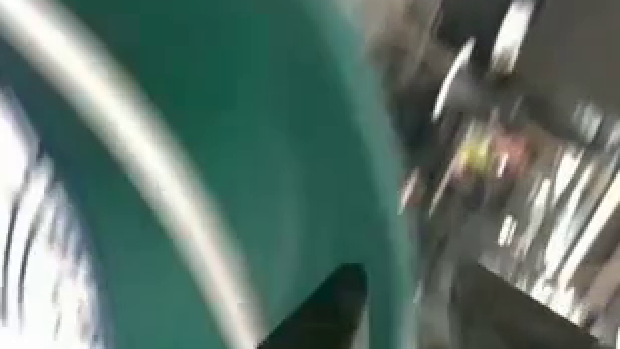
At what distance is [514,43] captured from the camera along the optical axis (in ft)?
11.951

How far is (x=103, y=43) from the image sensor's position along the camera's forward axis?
105 millimetres

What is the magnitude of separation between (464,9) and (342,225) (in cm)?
377.1

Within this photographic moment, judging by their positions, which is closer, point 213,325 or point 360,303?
point 360,303

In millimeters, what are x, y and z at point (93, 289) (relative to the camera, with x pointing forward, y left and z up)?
(123, 39, -21)

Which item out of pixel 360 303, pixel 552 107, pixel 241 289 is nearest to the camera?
pixel 360 303

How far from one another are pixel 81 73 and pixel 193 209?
0.026m

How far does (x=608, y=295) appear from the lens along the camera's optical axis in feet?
13.174

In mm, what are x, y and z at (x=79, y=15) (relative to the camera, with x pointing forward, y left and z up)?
(104, 35, 25)

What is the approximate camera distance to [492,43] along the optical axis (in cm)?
367.3

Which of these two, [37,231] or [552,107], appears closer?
[37,231]

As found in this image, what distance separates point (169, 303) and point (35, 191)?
3.0 cm

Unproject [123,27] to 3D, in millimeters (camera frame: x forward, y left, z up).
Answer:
(104, 29, 23)

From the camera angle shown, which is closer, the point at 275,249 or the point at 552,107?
the point at 275,249

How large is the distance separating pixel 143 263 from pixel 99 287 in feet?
0.040

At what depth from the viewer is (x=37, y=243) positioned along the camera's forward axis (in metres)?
0.122

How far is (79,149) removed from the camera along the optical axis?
108mm

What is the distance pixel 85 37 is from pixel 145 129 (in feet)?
0.057

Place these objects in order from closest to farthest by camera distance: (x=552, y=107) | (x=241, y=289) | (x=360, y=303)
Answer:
1. (x=360, y=303)
2. (x=241, y=289)
3. (x=552, y=107)

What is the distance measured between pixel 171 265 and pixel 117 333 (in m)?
0.023

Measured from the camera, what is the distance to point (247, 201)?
0.370ft

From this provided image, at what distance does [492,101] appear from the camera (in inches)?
148.75

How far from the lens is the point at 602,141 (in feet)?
12.091
